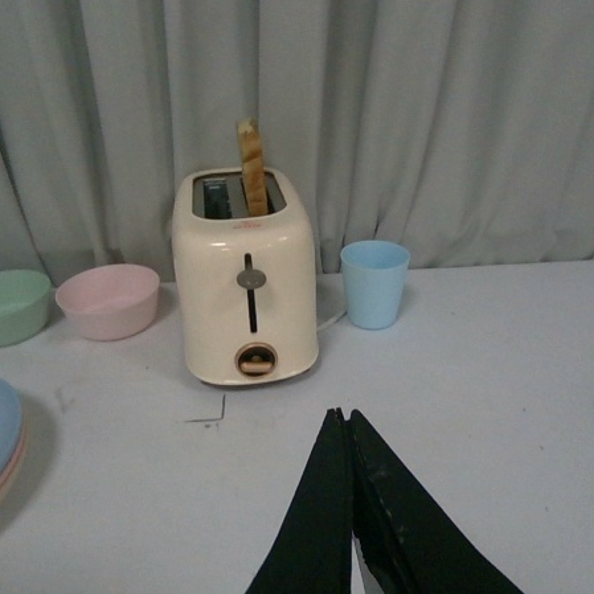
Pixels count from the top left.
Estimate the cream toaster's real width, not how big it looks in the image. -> 12.8 cm
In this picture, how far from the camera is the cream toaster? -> 44.7 cm
